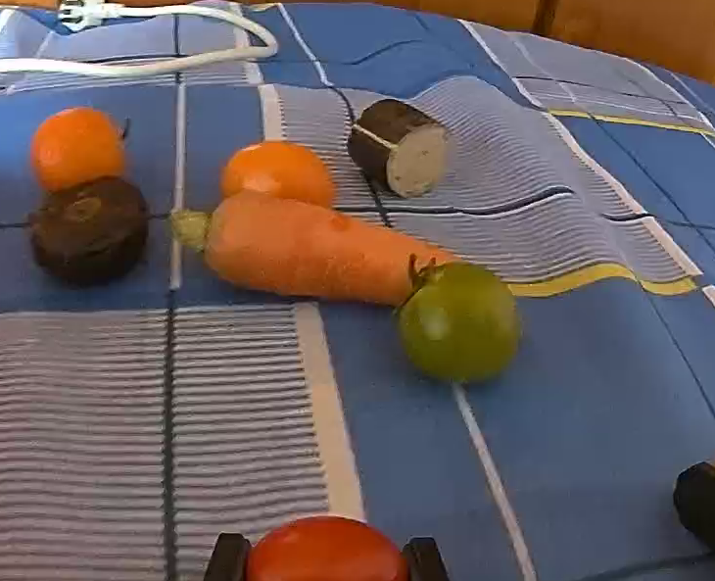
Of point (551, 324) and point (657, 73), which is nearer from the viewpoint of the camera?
point (551, 324)

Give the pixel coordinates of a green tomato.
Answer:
(458, 322)

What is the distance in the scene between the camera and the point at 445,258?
0.597ft

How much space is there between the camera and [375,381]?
164 millimetres

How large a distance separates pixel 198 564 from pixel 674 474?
13.0 cm

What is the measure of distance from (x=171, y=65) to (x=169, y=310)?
0.152 meters

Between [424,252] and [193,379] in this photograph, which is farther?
[424,252]

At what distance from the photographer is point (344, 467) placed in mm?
140

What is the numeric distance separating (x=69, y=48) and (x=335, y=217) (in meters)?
0.263

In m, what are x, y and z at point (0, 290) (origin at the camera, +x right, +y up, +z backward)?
(-0.115, 0.004, -0.172)

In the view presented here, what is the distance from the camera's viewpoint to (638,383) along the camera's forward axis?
6.89 inches

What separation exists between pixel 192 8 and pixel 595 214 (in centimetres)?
28.5

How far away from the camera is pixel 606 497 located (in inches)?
5.55

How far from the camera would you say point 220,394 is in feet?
0.503

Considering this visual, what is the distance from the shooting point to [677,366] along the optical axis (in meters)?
0.184

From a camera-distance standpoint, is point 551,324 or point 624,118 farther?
point 624,118

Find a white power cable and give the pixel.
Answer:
(136, 69)

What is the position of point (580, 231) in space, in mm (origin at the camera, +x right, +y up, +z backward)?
(88, 25, -228)

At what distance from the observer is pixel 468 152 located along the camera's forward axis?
10.57 inches

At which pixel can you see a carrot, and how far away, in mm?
[309,249], 174 mm
